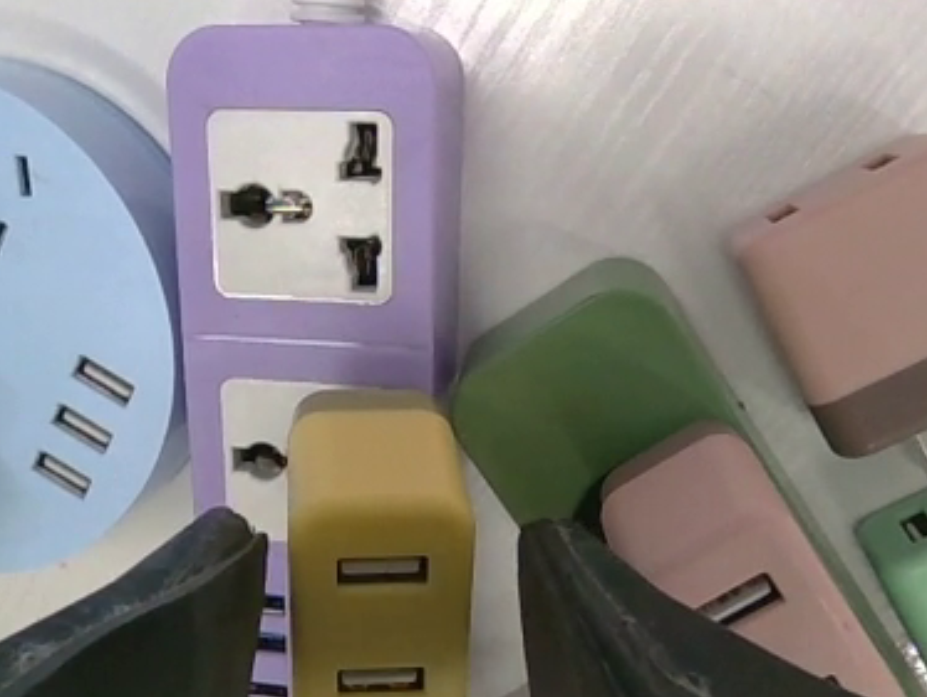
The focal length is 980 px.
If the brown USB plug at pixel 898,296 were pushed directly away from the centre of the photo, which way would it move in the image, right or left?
right
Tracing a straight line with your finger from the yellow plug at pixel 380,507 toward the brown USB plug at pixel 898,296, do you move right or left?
right
